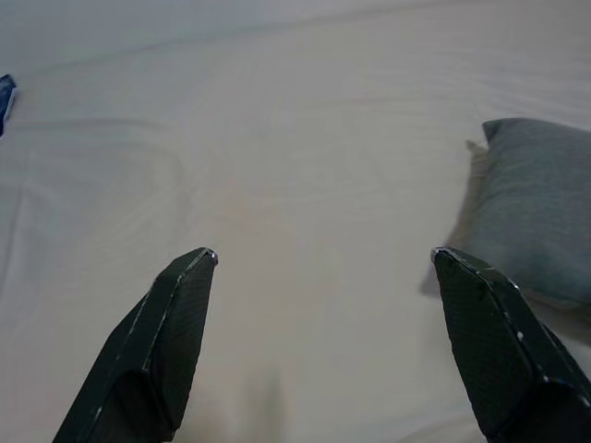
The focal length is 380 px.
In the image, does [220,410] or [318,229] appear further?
[318,229]

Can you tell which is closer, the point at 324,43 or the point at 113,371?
the point at 113,371

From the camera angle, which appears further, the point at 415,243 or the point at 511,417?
the point at 415,243

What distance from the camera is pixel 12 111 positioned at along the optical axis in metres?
0.675

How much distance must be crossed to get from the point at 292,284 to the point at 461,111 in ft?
1.318

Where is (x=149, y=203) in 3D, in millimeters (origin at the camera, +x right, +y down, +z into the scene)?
(-197, -22, 497)

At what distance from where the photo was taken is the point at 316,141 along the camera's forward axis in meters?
0.549

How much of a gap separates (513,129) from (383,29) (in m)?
0.492

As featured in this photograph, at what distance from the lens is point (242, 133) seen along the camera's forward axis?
574 mm

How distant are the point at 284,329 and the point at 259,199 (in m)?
0.180

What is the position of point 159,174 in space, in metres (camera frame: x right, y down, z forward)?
(-0.195, -0.064, 0.528)

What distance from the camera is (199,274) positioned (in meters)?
0.096

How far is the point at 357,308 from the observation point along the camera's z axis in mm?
374

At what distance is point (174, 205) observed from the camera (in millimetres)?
491

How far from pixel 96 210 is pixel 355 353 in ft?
1.257

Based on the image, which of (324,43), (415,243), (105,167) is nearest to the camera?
(415,243)

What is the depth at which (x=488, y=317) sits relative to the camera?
0.079m

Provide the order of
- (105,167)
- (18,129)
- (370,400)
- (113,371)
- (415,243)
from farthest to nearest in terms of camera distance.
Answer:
(18,129) > (105,167) > (415,243) > (370,400) > (113,371)

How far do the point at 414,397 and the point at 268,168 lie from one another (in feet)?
1.085

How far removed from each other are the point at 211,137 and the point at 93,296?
0.279 metres

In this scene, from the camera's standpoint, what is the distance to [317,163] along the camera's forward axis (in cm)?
51.7

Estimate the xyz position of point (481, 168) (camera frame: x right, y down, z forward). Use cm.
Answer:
(24.2, -6.8, 49.0)

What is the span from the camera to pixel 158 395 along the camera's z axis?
70 mm
